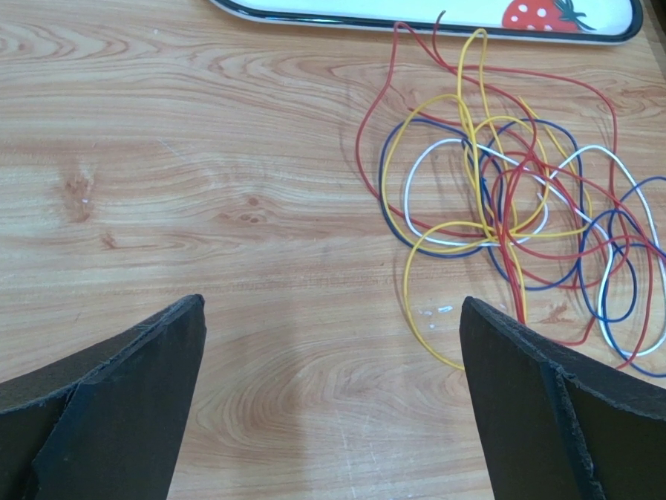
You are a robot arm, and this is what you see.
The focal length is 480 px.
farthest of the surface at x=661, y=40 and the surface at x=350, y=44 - The surface at x=661, y=40.
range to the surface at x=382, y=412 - 0.250 metres.
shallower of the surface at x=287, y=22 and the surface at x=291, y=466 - The surface at x=291, y=466.
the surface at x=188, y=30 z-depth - 0.303 metres.
